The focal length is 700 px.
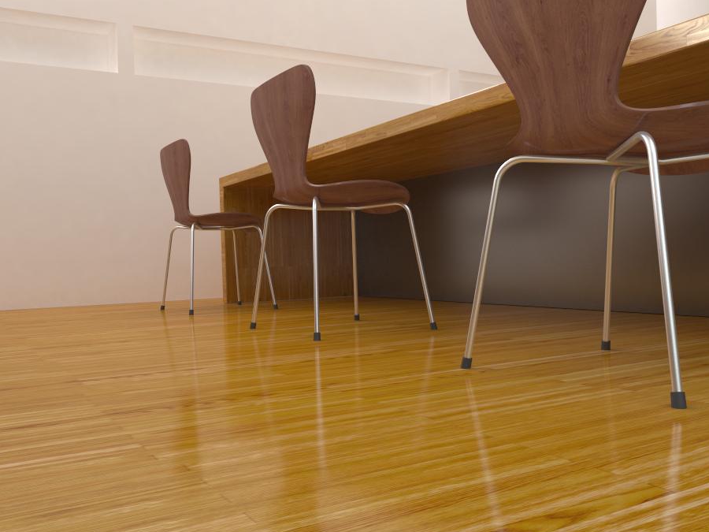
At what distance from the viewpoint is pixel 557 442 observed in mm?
732

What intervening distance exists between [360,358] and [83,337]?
95 cm

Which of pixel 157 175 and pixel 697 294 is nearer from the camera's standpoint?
pixel 697 294

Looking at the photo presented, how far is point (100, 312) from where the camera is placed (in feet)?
9.80

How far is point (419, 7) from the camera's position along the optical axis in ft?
15.3

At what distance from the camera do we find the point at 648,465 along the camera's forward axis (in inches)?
25.4

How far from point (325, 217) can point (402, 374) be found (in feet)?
8.16

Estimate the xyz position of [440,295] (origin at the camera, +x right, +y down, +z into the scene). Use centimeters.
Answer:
(38, 13, 309)

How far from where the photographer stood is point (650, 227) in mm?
2179

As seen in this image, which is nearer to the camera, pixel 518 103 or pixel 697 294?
pixel 518 103

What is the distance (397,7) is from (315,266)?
330cm

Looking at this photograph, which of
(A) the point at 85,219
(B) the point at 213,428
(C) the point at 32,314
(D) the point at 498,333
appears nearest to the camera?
(B) the point at 213,428

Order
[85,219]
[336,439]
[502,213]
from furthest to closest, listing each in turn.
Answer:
[85,219] → [502,213] → [336,439]

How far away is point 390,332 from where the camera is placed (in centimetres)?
186

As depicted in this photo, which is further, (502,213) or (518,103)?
(502,213)

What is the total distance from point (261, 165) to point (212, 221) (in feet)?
1.08

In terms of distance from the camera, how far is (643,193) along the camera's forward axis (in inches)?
86.5

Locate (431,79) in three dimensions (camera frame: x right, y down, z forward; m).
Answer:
(0.54, -1.31, 4.94)

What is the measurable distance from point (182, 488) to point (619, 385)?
69 cm

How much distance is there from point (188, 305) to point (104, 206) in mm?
768

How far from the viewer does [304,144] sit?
1794 mm

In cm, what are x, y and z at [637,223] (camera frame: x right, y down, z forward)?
(89, -13, 222)

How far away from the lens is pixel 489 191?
280cm
